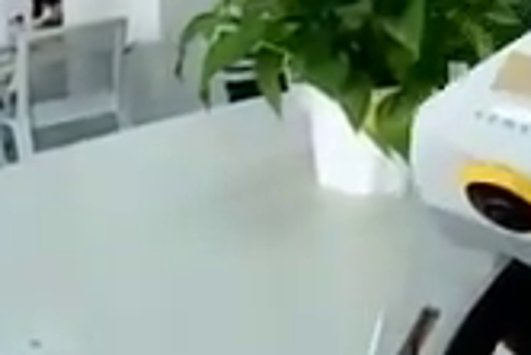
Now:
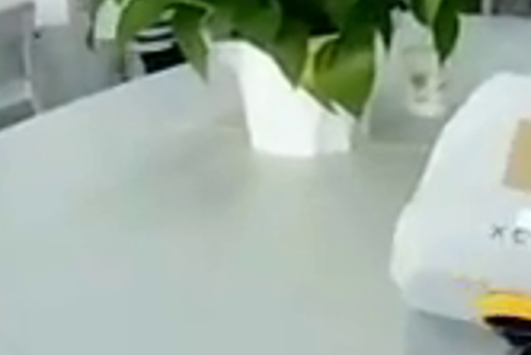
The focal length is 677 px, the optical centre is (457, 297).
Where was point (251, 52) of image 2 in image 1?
[319, 98]
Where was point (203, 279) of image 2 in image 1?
[255, 293]
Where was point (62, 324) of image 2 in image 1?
[128, 316]
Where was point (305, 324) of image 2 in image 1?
[337, 339]
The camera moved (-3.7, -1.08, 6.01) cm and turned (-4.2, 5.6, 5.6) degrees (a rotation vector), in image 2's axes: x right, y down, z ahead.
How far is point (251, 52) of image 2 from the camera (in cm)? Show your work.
Match in image 1: (319, 98)
Lens distortion: too large to triangulate
Estimated depth ≈ 62.4 cm
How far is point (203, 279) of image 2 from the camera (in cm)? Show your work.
Match in image 1: (255, 293)
Lens distortion: too large to triangulate
Estimated depth ≈ 45.6 cm
